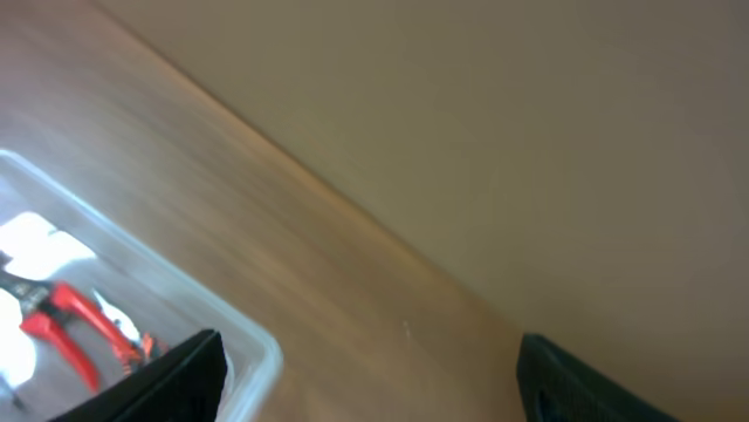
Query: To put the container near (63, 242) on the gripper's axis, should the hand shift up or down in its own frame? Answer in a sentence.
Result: Go down.
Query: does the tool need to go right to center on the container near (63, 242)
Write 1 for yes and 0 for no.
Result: 0
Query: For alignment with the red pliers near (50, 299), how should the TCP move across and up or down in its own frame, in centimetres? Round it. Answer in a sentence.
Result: You'd move 32 cm left and 16 cm down.
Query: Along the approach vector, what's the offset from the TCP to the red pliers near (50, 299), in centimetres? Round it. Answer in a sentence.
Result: That'd be 23 cm.
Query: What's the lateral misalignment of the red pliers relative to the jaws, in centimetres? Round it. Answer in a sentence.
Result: That's 32 cm left.
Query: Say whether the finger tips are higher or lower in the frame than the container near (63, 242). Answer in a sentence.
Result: The finger tips are lower in the frame.
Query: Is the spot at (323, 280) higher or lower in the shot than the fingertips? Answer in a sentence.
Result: In the shot, the spot at (323, 280) appears higher than the fingertips.
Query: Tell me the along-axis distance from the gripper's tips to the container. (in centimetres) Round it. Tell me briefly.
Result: Roughly 27 cm.
